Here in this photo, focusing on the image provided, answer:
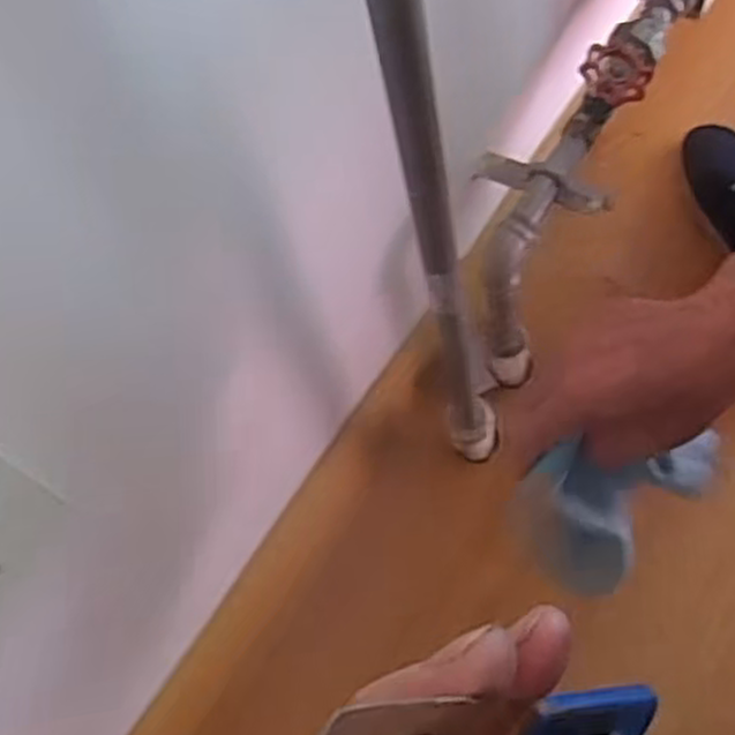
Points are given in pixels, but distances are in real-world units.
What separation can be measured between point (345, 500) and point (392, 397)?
84 millimetres

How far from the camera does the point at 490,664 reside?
161 millimetres

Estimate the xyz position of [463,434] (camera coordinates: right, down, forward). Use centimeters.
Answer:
(7.7, 4.8, 70.0)

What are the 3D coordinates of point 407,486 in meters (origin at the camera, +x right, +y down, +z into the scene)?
(0.037, 0.091, 0.743)

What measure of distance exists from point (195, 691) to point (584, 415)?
0.411m

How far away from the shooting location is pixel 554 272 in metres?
0.801

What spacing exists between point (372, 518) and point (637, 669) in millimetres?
230

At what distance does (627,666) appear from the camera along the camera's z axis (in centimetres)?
68.9

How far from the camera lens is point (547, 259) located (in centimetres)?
80.4

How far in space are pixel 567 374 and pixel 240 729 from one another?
44.4cm

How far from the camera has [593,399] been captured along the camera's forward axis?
0.435m

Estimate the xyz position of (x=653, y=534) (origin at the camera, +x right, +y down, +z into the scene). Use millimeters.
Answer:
(233, 132, 723)

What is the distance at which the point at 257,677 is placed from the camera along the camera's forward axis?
739mm

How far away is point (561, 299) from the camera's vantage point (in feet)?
2.606

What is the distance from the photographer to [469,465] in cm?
75.4

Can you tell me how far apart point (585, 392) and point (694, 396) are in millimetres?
52

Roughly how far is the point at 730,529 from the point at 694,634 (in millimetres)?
87

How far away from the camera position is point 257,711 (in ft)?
2.457
